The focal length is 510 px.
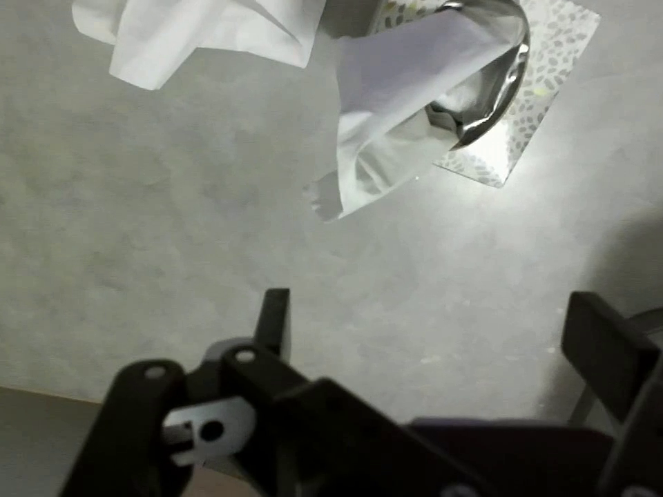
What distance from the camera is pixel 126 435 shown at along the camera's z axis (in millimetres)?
88

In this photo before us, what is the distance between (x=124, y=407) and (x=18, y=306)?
64.9cm

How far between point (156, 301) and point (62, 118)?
22.1cm

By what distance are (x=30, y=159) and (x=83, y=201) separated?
2.53 inches

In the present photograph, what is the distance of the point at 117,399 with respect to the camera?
0.322ft

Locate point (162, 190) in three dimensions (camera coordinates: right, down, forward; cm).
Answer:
(-17.2, -5.9, 51.9)

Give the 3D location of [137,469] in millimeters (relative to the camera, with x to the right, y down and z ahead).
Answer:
(-31, 35, 81)

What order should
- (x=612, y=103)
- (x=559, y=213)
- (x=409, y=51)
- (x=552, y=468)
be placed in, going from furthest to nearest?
(x=559, y=213)
(x=612, y=103)
(x=409, y=51)
(x=552, y=468)

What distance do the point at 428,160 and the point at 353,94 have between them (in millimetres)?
66

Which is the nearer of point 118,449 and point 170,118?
point 118,449

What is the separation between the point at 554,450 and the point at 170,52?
1.182 ft

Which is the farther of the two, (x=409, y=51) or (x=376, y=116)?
(x=409, y=51)

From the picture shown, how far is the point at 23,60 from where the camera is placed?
0.472m

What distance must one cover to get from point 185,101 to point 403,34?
0.261 m

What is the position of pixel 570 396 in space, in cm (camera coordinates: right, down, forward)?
(26.5, 16.4, 55.8)

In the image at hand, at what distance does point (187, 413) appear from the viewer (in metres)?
0.107

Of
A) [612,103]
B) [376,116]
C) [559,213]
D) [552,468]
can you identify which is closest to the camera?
[552,468]

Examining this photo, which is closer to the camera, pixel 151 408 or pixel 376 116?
pixel 151 408

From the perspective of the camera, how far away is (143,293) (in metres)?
0.594

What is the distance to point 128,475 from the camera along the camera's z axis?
8.0 centimetres

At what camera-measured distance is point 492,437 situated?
0.091 meters

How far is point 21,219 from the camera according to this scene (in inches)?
22.30

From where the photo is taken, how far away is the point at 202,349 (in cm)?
62.4
